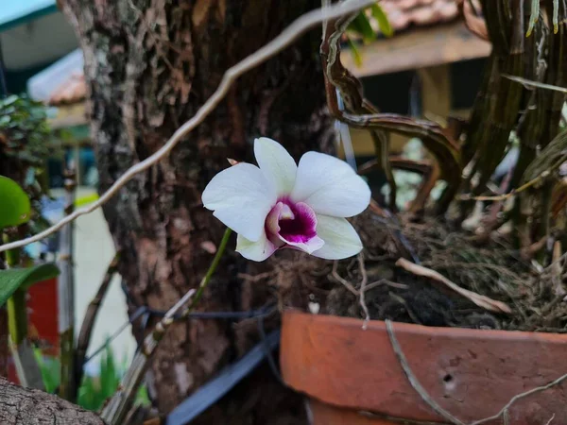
What distance is the dead branch seen at 92,319 from the camera at in centimeters? Tell me briefly. I'd estimate 39.6 cm.
What's the length of the vector from the dry twig seen at 454,286 to the dead branch seen at 92,319 in centimeters? Tell me briefly. Somewhere around 18.5 cm.
Quick one: depth of the dry twig seen at 454,286 in centimeters? Answer in a sentence. The camera is 34.0 cm from the dry twig seen at 454,286.
is the plant stem seen at 67,297 nearer to camera compared to the vine stem seen at 210,271
Write 1 for yes and 0 for no. 0
Which has the larger distance to the camera, pixel 144,268 or the white orchid flower seen at 289,203? Tell me briefly. Pixel 144,268 is deeper.
depth from camera for pixel 545,357
[centimeters] Tell me briefly. Around 30.3 cm.
